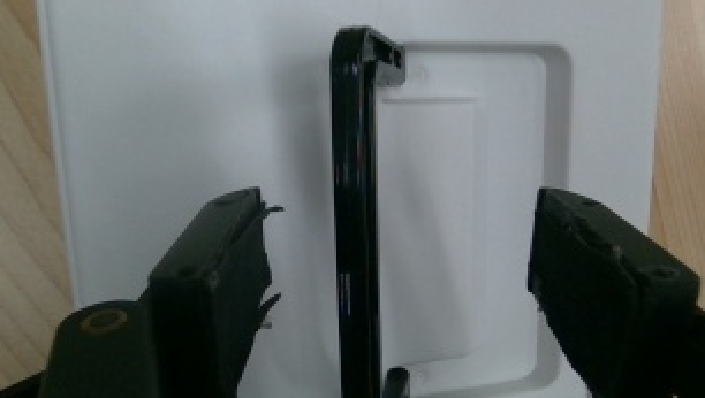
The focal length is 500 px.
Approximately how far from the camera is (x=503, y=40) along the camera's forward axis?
0.466 feet

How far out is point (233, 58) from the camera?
0.416 ft

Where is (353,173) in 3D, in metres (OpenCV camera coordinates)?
(0.000, -0.005, 0.100)

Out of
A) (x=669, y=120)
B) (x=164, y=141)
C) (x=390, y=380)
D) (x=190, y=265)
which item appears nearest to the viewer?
(x=190, y=265)

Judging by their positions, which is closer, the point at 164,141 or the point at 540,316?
the point at 164,141

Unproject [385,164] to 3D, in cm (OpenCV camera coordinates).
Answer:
(0.9, -1.0, 14.0)

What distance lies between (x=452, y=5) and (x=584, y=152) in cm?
6.1

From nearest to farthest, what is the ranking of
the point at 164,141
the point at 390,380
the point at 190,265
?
the point at 190,265 → the point at 164,141 → the point at 390,380

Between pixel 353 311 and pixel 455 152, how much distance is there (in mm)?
63

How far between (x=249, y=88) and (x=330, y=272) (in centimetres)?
5.4

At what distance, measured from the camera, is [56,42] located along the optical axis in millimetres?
119

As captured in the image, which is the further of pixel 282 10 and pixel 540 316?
pixel 540 316

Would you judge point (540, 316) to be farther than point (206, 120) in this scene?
Yes

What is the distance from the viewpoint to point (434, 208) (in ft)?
0.482

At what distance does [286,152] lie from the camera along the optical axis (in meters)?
0.133

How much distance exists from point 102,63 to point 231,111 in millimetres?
32

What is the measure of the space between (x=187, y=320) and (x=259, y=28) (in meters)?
0.083

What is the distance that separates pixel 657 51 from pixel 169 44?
0.143 m

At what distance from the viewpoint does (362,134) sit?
0.100 metres

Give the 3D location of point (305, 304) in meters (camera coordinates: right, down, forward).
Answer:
(-0.013, 0.030, 0.141)

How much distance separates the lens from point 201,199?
0.131 metres

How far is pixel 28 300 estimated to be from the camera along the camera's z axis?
15.2 cm

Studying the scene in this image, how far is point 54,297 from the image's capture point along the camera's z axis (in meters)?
0.154
